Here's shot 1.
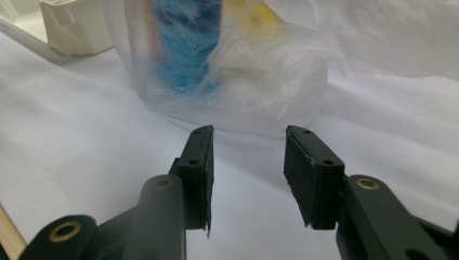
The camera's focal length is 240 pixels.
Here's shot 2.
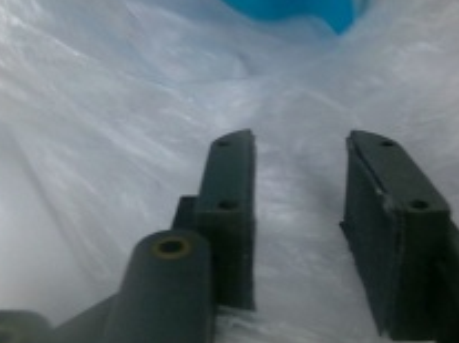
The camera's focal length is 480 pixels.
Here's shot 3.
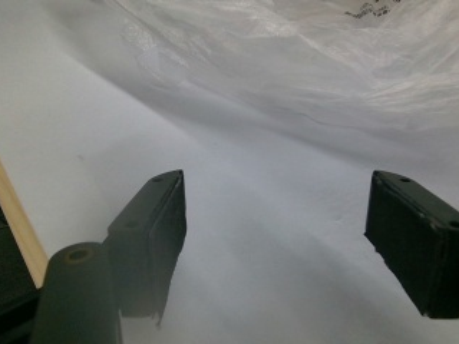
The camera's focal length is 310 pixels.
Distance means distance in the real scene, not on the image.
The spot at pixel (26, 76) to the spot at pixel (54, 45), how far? 1.6 inches
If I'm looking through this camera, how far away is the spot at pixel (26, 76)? 9.5 inches
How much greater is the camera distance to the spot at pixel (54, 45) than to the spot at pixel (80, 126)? 2.6 inches
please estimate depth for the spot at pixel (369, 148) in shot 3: 6.2 inches
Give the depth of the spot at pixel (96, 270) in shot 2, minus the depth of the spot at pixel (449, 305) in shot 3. 2.7 inches
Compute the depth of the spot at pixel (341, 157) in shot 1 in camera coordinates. 8.3 inches
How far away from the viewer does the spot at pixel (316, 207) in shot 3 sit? 5.6 inches
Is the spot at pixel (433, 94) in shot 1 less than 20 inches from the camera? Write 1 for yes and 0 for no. 1
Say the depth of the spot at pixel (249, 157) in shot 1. 8.4 inches
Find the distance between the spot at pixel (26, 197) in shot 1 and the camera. 7.4 inches
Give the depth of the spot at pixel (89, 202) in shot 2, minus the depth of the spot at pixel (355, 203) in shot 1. 3.1 inches
